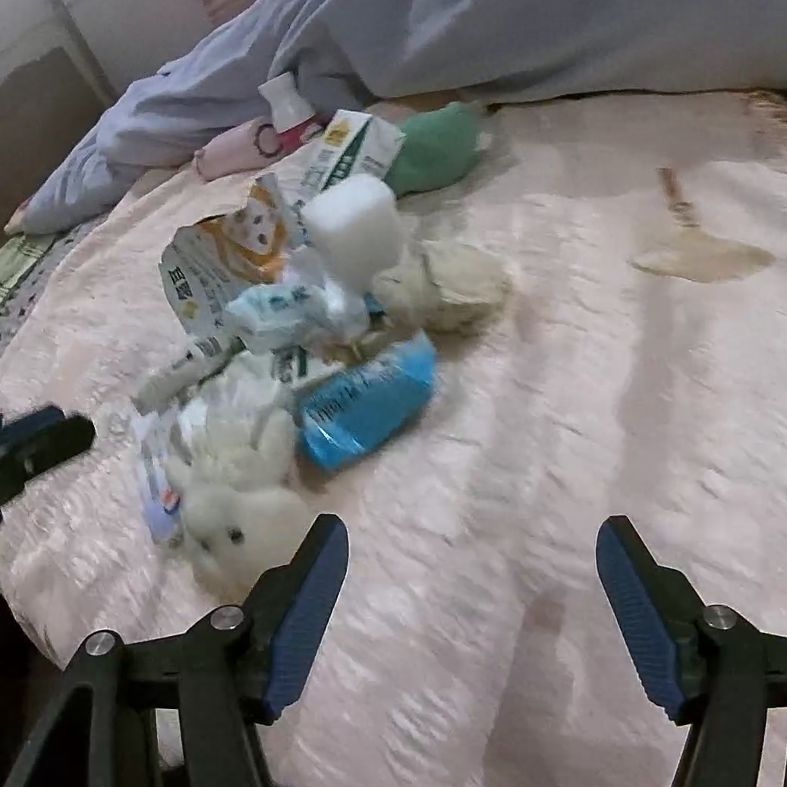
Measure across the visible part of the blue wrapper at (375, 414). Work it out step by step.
Actual size ≈ 3.6 cm
Edges: (347, 370), (391, 438)
Apparent size = √((391 − 347)² + (438 − 370)²) = 81 px
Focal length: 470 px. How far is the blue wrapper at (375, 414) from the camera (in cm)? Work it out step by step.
Distance from the camera = focal length × actual size / apparent size = 470 × 3.6 / 81 = 20.9 cm
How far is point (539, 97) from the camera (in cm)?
29.4
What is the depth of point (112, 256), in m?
0.493
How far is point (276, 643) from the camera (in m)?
0.070
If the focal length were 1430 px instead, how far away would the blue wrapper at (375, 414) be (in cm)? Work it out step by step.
Distance from the camera = focal length × actual size / apparent size = 1430 × 3.6 / 81 = 63.6 cm
